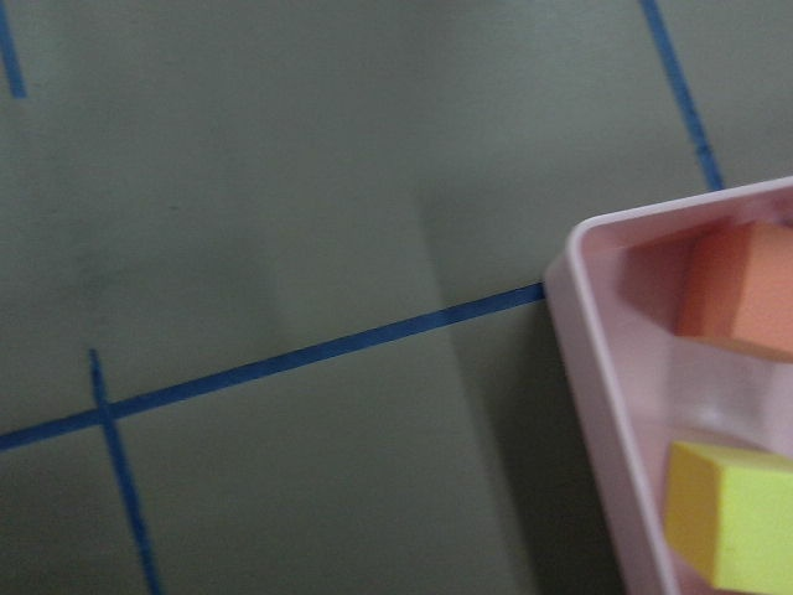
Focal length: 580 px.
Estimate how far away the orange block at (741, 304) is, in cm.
31.5
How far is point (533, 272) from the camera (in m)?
0.347
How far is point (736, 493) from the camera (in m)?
0.284
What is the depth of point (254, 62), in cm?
35.7
